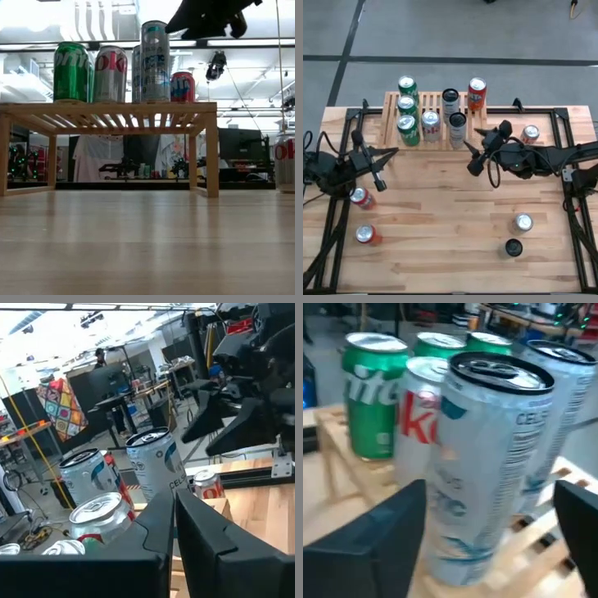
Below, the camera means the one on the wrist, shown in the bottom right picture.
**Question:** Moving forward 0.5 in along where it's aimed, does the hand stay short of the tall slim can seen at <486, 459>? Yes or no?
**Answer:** Yes

